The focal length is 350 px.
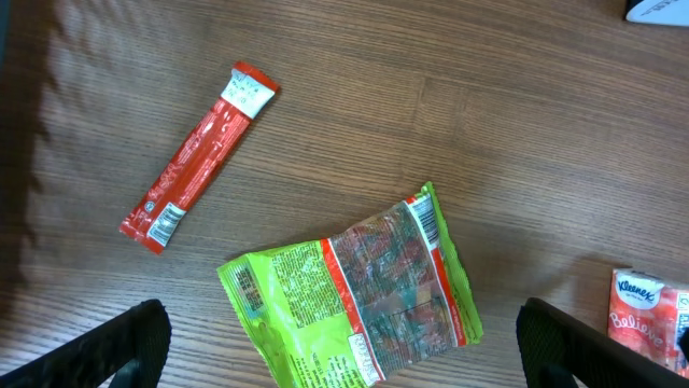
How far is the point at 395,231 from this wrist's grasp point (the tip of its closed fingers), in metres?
0.171

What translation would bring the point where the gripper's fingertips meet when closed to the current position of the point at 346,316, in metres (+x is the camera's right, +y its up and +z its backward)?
(0.001, -0.058, -0.168)

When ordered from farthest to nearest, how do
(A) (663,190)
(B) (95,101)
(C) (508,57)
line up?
(A) (663,190) > (C) (508,57) > (B) (95,101)

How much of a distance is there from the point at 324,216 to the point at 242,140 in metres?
0.084

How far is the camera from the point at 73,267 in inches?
10.04

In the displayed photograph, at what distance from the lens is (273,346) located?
26.2cm

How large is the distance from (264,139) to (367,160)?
0.262ft

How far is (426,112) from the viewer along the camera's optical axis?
274 mm

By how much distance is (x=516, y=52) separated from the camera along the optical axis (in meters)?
0.277

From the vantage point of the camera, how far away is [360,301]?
0.262 meters

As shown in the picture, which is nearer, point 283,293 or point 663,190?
point 283,293

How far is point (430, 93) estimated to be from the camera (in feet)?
0.895

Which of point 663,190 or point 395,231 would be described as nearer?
point 395,231

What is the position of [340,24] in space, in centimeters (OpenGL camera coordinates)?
(-0.3, 12.7, -25.9)

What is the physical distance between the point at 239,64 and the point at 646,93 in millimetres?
335

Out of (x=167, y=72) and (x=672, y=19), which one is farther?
(x=672, y=19)

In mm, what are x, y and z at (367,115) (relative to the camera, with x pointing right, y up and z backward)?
(17, 60, -269)

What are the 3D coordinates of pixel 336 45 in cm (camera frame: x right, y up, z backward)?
(-0.7, 11.1, -26.0)

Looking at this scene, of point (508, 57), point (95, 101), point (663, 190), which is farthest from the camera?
point (663, 190)

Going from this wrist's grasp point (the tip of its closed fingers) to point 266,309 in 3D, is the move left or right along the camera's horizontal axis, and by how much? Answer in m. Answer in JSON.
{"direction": "left", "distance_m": 0.058}

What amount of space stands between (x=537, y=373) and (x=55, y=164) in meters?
0.307

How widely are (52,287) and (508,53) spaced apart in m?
0.391

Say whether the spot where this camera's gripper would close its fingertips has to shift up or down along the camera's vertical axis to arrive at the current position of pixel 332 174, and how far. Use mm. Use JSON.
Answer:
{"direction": "up", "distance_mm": 50}

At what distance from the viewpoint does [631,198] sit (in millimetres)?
304

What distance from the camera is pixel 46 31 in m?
0.236

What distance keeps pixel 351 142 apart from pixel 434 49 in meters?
0.097

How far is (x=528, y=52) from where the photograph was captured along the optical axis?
279 mm
